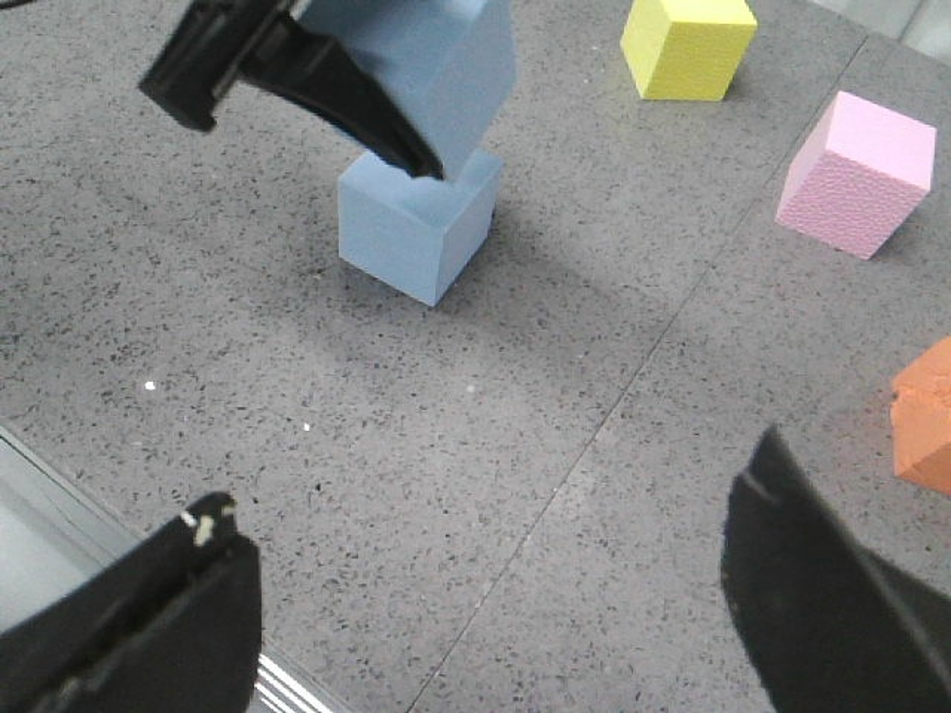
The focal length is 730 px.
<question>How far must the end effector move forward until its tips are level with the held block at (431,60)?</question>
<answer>about 18.3 centimetres</answer>
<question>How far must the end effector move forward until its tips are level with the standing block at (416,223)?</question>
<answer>about 23.9 centimetres</answer>
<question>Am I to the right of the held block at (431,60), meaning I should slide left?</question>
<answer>yes</answer>
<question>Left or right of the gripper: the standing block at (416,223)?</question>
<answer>left</answer>
